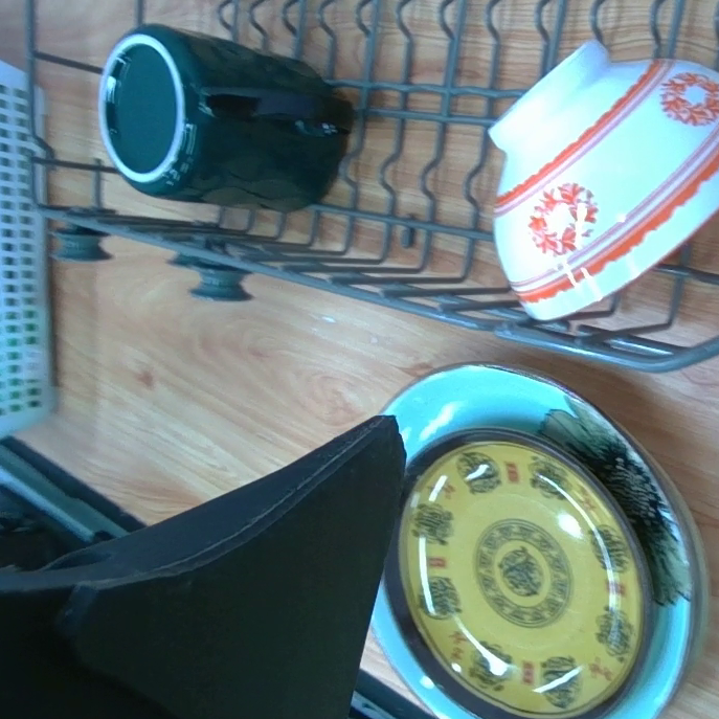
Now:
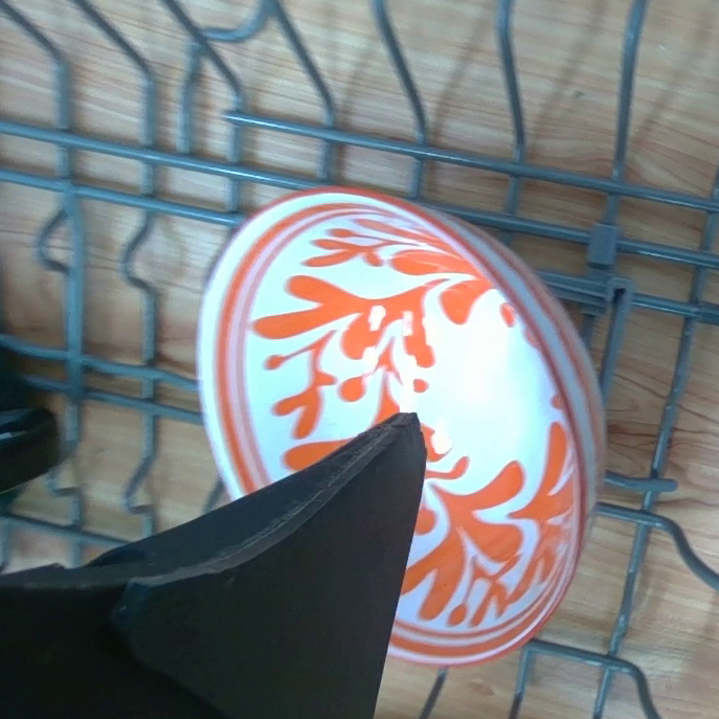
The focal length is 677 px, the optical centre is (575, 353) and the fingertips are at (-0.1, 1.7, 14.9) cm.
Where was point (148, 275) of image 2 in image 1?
[411, 30]
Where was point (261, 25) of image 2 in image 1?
out of view
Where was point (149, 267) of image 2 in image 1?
[411, 25]
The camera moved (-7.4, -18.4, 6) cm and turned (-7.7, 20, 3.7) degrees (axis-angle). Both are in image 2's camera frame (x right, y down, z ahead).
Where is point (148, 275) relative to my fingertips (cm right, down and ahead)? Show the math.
Same point in image 1: (411, 30)
Lens distortion: small
With the camera's turn undone = (411, 30) rotated by (7.7, -20, -3.7) degrees = (63, -142)
Disparity in y = -142 − 275 = -417 px
Pixels from centre = -142 − 353 = -495 px
Depth = (focal length × move down − pixels from centre × move ahead) / disparity = (677 × (-18.4) − (-495) × 6) / (-417) = (-12456.8 − (-2970)) / (-417) = -9486.8 / (-417) = 22.8 cm
Right of the camera ≈ -14.5 cm
Down from the camera ≈ -2.7 cm
From the fingertips = (right, down, depth) − fingertips = (-14.5, -2.7, 22.8) − (-0.1, 1.7, 14.9) = (-14.4, -4.4, 7.9) cm
Between the fingers? no
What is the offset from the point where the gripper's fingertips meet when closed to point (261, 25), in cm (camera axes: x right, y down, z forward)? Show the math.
Same point in image 1: out of view, so can't triangulate
Estimated depth ≈ 19.8 cm
Right of the camera ≈ -9.3 cm
Down from the camera ≈ -9.7 cm
From the fingertips = (right, down, depth) − fingertips = (-9.3, -9.7, 19.8) − (-0.1, 1.7, 14.9) = (-9.2, -11.4, 4.9) cm
Between the fingers? no
